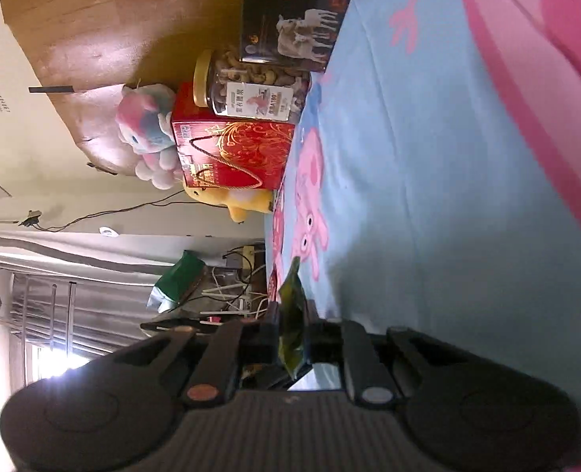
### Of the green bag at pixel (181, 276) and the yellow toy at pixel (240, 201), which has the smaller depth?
yellow toy

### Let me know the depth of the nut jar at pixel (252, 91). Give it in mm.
353

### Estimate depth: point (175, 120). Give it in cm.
40.5

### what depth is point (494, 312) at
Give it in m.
0.065

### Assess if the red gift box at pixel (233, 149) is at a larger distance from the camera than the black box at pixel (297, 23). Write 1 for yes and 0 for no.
1

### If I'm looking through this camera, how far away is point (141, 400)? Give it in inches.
1.9

